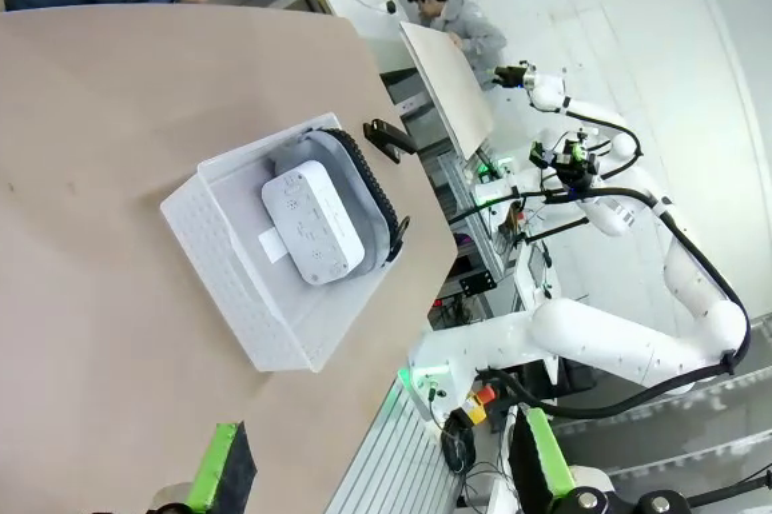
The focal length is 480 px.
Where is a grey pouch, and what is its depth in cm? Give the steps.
Pixel: (369, 210)
Opposite edges: (301, 135), (386, 261)
Size in pixels = √((386 - 301)² + (261 - 135)²) = 152 px
Real size ≈ 18.4 cm
Distance = focal length · real size / size in pixels = 480 · 18.4 / 152 = 58.1 cm
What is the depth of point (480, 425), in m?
1.292
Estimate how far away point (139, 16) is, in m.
0.449
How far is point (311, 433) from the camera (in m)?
0.521
